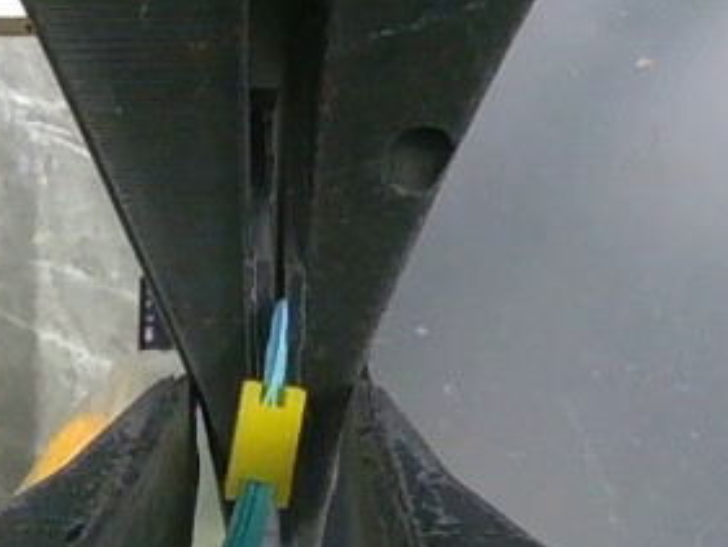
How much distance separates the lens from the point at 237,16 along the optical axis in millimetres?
103

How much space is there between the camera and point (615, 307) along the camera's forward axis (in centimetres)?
64.7

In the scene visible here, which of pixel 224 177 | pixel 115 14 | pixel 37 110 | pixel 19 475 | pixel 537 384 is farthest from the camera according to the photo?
pixel 537 384

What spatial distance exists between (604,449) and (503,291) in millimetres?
100

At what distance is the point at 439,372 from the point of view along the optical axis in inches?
22.69

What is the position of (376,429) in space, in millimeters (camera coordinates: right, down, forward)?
(1, 17, 124)

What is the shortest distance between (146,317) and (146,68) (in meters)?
0.407

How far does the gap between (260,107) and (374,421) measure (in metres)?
0.039

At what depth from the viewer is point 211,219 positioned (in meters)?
0.126

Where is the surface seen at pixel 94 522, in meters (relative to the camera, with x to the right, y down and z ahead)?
(-0.023, 0.021, 0.094)

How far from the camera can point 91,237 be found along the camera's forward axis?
0.536m

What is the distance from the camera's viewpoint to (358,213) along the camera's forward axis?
128mm

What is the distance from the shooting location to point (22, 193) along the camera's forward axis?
532 millimetres

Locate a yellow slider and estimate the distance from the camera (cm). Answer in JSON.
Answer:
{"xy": [265, 442], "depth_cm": 13.8}

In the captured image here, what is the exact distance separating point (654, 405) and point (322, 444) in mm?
504

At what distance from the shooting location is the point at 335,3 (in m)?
0.104

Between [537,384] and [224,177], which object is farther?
[537,384]

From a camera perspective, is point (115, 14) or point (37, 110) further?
point (37, 110)
